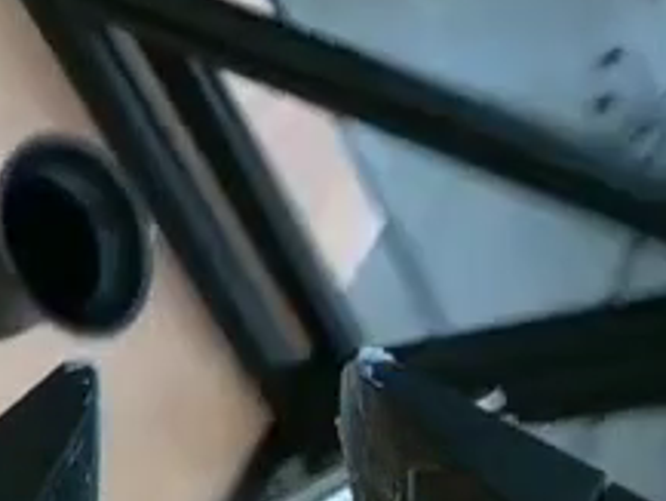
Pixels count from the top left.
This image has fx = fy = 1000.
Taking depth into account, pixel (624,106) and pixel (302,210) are 399.7 centimeters apart.
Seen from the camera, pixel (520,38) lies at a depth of 355.4 centimeters.
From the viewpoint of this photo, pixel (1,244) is 13.8 centimeters away.
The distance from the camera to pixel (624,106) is 431.5 centimeters.
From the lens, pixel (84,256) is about 15.6 centimeters away.
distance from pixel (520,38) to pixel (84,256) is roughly 353.5 centimeters
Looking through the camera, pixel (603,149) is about 37.4 centimeters away.
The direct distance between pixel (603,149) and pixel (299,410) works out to 18.2 centimeters.
